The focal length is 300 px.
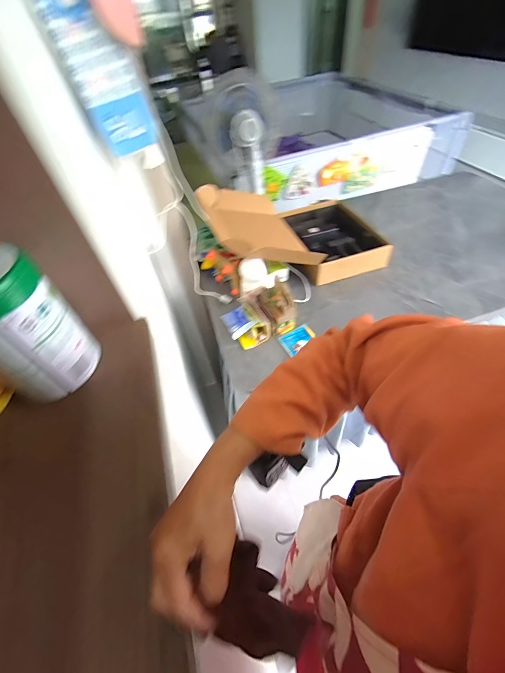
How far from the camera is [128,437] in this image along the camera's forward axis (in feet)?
1.374

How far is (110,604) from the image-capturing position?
290 millimetres

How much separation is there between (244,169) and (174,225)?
1071 mm

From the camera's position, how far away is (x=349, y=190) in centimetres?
243.2

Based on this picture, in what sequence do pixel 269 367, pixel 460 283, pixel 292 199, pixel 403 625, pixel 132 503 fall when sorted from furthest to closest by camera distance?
1. pixel 292 199
2. pixel 460 283
3. pixel 269 367
4. pixel 132 503
5. pixel 403 625

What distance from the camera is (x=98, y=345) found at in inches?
19.80

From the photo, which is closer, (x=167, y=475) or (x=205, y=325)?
(x=167, y=475)

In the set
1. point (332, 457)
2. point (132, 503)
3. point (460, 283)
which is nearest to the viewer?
point (132, 503)

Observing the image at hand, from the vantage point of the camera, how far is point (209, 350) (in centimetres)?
141.4

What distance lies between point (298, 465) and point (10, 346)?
0.370 m

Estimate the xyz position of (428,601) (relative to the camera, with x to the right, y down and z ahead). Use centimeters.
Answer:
(8.9, 13.5, 15.0)

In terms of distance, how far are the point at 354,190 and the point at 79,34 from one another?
2447 millimetres

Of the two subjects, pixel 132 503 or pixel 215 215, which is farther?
pixel 215 215

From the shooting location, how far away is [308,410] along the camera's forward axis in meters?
0.294

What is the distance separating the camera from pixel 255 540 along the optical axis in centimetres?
110.8

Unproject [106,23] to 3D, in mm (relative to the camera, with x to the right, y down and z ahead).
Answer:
(-217, -463, 437)

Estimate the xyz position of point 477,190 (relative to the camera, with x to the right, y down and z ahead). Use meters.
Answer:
(0.980, -0.637, 1.285)

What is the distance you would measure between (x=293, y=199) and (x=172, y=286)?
1.535 metres

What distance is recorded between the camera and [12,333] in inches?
14.17

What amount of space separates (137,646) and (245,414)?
0.767 ft

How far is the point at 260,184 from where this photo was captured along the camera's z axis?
6.053 ft

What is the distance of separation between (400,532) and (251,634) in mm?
158
